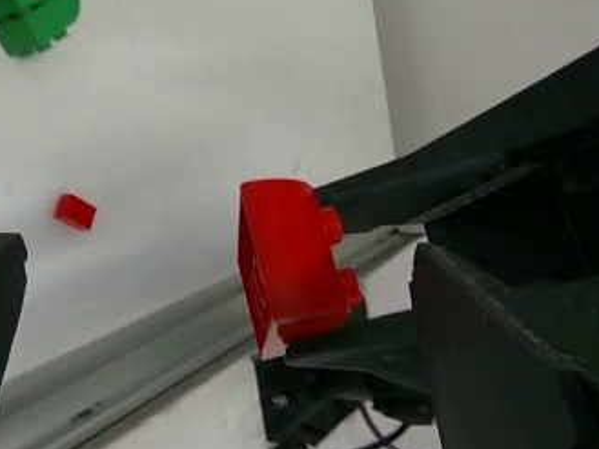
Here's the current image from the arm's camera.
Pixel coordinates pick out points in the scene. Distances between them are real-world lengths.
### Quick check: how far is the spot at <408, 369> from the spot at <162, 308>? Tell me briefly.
~35.0 cm

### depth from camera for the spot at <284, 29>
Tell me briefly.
I'd estimate 67.3 cm.

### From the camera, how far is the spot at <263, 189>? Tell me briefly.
Somewhere near 18.7 cm.

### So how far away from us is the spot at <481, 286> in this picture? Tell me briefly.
Roughly 11.7 cm.

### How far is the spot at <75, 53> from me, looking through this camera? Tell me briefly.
It's 45.2 cm away.

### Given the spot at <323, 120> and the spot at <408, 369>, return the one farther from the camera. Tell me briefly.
Probably the spot at <323, 120>.

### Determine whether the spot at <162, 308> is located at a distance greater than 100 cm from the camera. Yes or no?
No.

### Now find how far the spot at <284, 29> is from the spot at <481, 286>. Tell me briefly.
Best guess: 59.1 cm.

